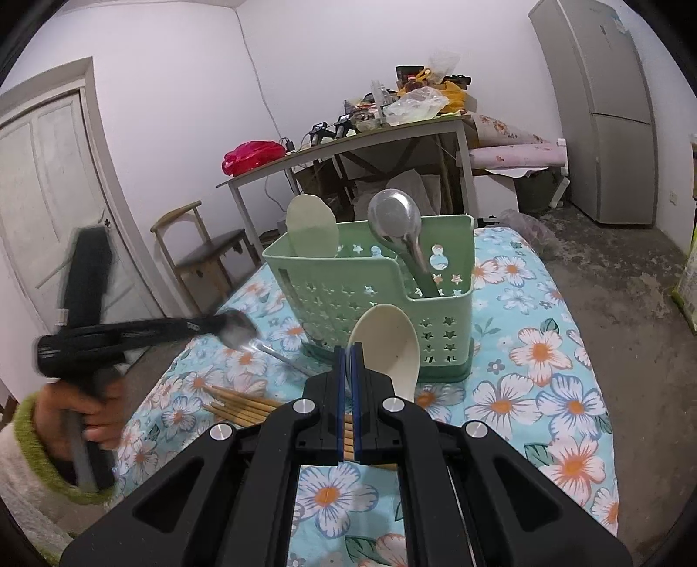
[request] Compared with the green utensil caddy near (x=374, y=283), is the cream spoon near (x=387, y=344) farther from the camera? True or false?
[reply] False.
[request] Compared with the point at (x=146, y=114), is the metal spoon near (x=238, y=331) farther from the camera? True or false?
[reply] False.
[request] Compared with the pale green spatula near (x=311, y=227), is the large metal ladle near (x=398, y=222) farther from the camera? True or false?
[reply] False.
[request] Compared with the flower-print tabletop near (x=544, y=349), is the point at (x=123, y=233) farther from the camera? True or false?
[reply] True.
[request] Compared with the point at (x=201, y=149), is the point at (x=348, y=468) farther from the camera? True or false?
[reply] False.
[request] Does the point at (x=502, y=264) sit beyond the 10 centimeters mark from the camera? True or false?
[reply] True.
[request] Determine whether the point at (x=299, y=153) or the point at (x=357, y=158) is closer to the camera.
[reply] The point at (x=299, y=153).
